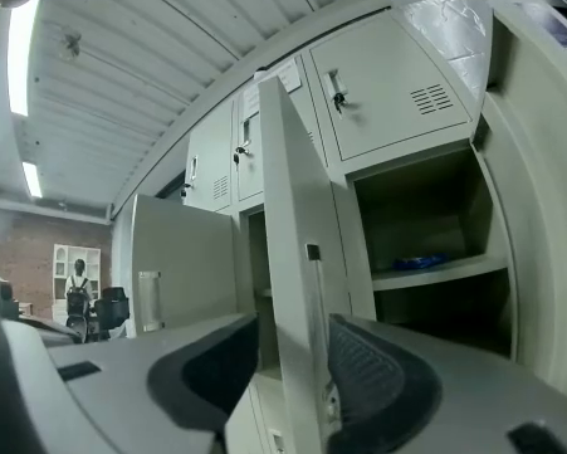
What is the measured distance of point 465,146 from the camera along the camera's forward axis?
9.34 inches

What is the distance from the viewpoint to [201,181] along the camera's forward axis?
2.126ft

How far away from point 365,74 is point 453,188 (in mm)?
464

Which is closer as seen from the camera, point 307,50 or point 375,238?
point 307,50

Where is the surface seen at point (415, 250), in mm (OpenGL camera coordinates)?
(456, -85, -570)

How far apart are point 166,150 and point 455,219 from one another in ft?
8.70

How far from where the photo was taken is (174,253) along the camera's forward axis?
359 mm

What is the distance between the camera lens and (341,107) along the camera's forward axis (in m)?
0.37

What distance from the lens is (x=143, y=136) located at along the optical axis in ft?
6.47

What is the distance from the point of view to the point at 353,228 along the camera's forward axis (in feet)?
1.07

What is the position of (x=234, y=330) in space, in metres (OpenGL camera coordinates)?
(-0.023, -0.047, -0.080)

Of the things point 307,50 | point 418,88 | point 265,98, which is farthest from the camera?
point 307,50

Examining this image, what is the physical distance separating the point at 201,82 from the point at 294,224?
82.03 inches

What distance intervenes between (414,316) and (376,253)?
0.27 m

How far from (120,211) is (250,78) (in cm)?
387.1

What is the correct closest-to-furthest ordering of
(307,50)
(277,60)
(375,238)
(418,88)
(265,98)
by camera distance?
1. (265,98)
2. (418,88)
3. (307,50)
4. (375,238)
5. (277,60)

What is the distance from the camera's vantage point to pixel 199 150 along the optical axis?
701 millimetres

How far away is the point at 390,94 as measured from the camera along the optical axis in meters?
0.31

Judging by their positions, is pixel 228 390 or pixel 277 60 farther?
pixel 277 60

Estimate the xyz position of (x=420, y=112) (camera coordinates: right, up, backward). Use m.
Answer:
(0.255, 0.216, -0.272)

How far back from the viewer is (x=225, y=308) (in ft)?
1.44

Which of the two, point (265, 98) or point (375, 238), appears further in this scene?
point (375, 238)

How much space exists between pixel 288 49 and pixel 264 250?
4.908 feet
